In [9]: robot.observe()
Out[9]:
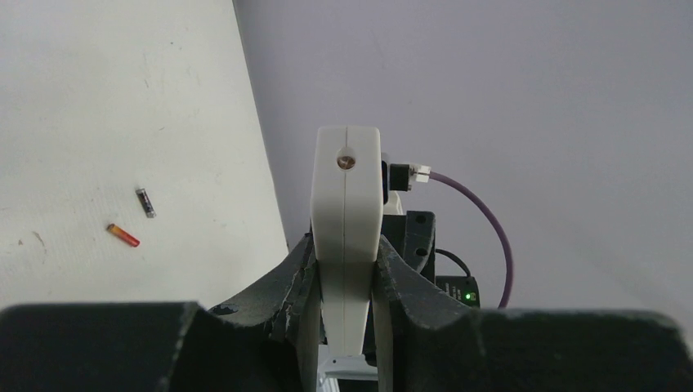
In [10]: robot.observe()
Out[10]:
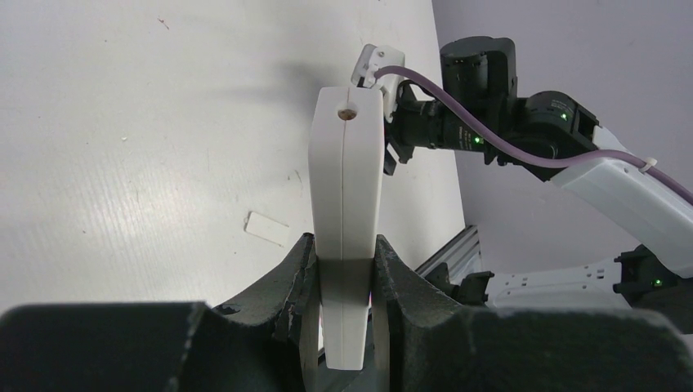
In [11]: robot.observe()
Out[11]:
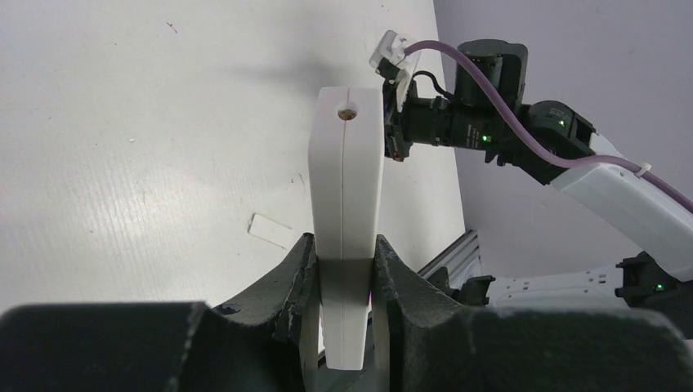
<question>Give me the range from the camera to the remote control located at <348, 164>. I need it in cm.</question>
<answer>8.9 centimeters</answer>
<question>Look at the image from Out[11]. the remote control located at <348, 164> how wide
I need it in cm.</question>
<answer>1.8 centimeters</answer>
